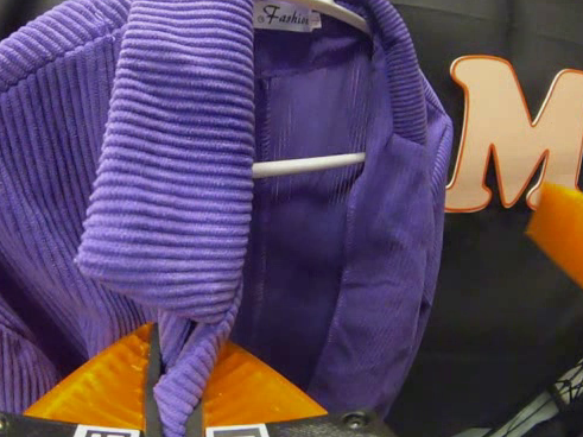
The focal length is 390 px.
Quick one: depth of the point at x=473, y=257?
About 0.622 meters.
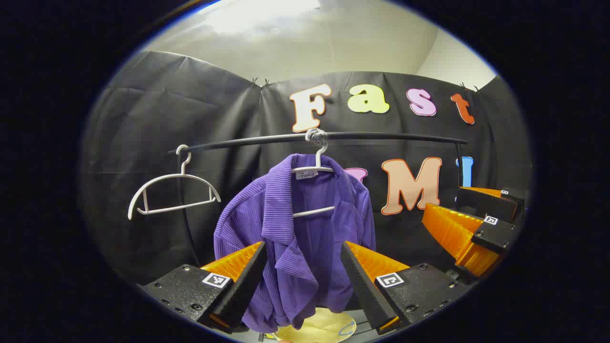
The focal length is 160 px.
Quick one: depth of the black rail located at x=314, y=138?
About 0.293 meters.
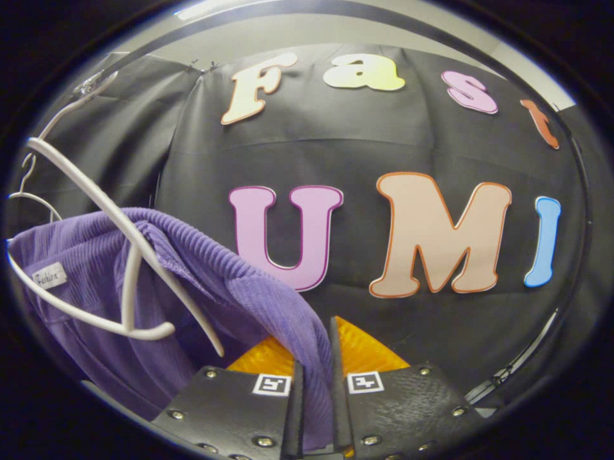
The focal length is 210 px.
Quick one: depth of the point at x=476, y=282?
About 0.350 meters.
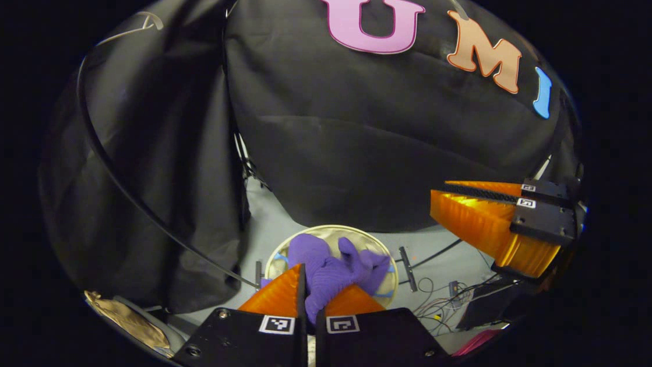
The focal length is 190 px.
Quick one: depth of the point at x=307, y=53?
About 0.375 meters.
